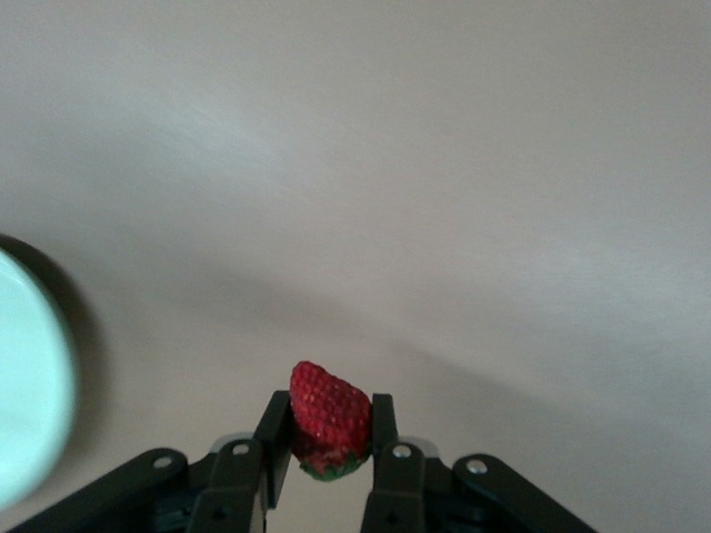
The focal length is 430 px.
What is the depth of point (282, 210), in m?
0.271
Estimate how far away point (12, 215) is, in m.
0.288
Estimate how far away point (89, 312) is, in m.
0.288
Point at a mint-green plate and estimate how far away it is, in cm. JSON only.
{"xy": [38, 371], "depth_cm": 28.9}
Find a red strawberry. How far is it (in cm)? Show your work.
Position in the image: (331, 411)
Edges: (330, 374), (330, 480)
Apparent size = 480 − 374 = 106 px
Real size ≈ 3.3 cm
Depth = focal length × real size / apparent size = 430 × 3.3 / 106 = 13.4 cm
